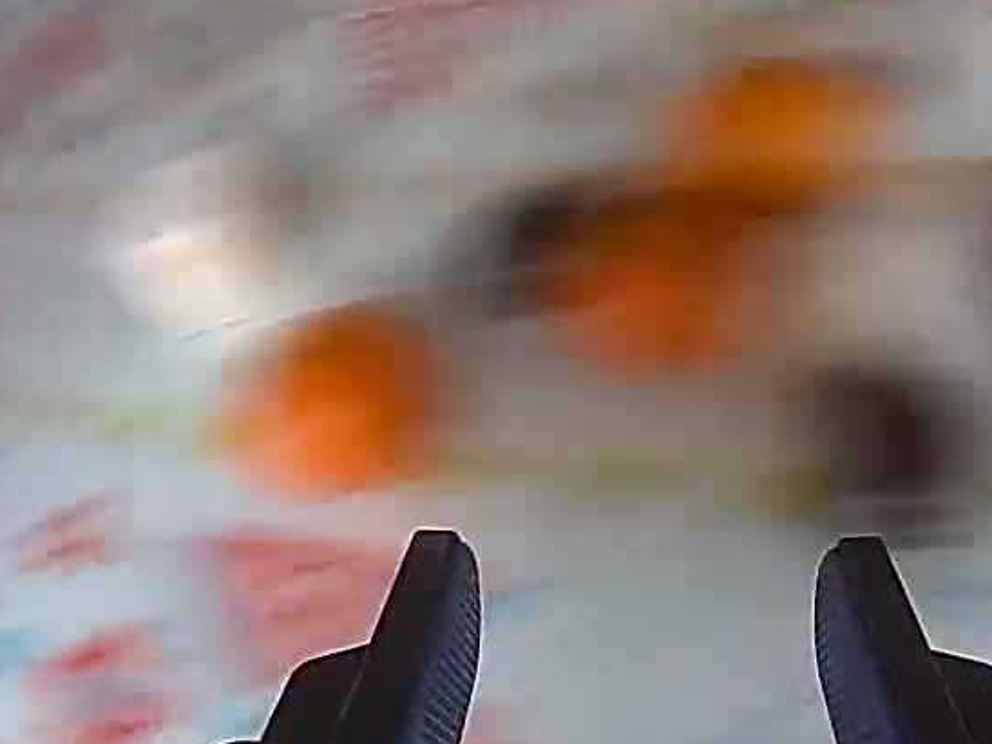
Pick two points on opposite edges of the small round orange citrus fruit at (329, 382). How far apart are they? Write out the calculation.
Real size: about 3.3 cm
Endpoints: (329, 312), (329, 495)
Size in the image = 495 - 312 = 183 px
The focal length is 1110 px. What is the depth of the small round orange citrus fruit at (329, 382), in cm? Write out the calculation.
Depth = focal length * real size / size in the image = 1110 * 3.3 / 183 = 20.0 cm
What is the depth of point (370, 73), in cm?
29.8
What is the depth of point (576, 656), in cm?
17.4
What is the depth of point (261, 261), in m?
0.242
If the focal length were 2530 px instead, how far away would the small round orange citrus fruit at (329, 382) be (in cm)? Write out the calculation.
Depth = focal length * real size / size in the image = 2530 * 3.3 / 183 = 45.6 cm
